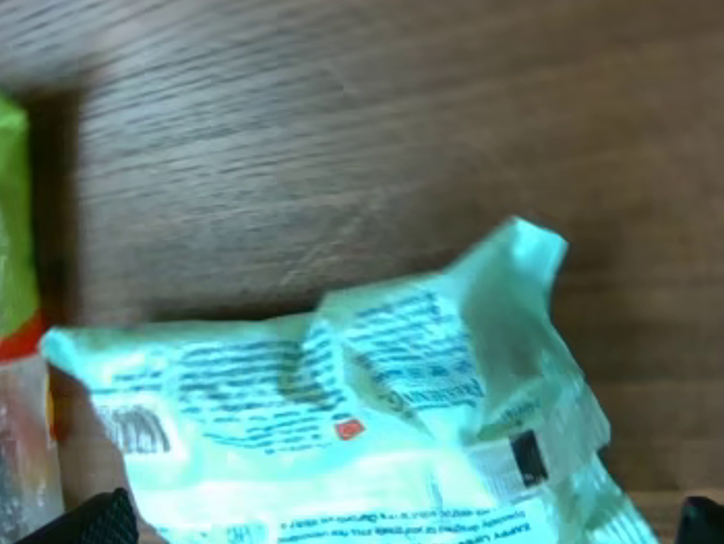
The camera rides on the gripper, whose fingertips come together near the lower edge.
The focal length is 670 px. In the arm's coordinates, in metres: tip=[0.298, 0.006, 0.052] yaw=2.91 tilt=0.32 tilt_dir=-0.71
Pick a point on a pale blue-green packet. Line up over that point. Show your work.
Pale blue-green packet: at (360, 439)
Going straight down, the gripper lands at: (455, 416)
Offset right in the image ≈ -0.020 m
Offset up in the image ≈ -0.008 m
Image right, in the arm's axes = (cos(yaw), sin(yaw)) = (cos(2.91), sin(2.91)) = (-0.973, 0.230)
Image up, in the arm's axes = (-sin(yaw), cos(yaw)) = (-0.230, -0.973)
Move = offset right · image right + offset up · image up = -0.020 · (-0.973, 0.230) + (-0.008) · (-0.230, -0.973) = (0.021, 0.003) m
Target = tip + move = (0.298, 0.006) + (0.021, 0.003) = (0.319, 0.009) m
Length of the move = √(0.021² + 0.003²) = 0.021 m
Lined up before the move (within 0.02 m)? 0.021 ≥ 0.02, so no
